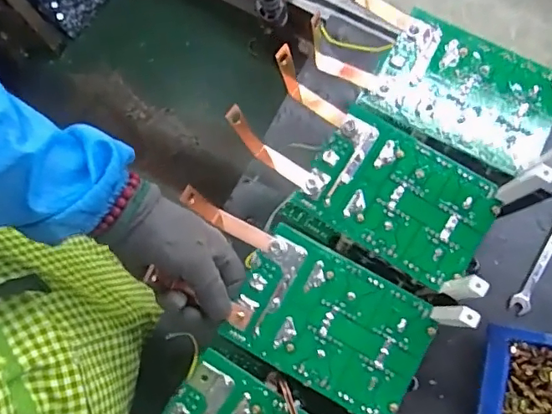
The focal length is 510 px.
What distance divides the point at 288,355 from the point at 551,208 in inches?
14.18

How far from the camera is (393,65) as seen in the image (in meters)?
0.487

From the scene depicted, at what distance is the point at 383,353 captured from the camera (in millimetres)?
439

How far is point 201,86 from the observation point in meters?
1.476

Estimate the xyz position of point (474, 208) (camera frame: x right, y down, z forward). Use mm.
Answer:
(178, 2, 458)

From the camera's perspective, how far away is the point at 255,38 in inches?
54.94

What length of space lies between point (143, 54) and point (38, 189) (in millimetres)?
1178

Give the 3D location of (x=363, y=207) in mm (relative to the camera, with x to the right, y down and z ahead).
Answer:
(79, 1, 464)

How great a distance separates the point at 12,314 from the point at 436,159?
1.253 ft

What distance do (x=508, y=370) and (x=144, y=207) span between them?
0.399 metres

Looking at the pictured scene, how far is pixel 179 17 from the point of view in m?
1.411

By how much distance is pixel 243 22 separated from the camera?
1384mm

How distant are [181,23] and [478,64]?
3.596ft

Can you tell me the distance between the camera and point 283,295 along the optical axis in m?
0.453

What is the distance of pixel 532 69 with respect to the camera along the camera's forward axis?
481mm

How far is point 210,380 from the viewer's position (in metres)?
0.442

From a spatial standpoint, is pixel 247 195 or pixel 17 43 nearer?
pixel 247 195

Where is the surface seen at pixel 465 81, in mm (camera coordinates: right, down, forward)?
(180, -119, 485)

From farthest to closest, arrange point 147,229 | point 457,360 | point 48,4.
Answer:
point 48,4 > point 457,360 > point 147,229

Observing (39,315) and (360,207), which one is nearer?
(39,315)

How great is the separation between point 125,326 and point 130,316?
22mm

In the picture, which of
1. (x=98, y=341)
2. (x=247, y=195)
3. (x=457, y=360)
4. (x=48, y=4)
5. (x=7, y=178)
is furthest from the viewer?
(x=48, y=4)

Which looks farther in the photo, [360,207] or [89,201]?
[360,207]
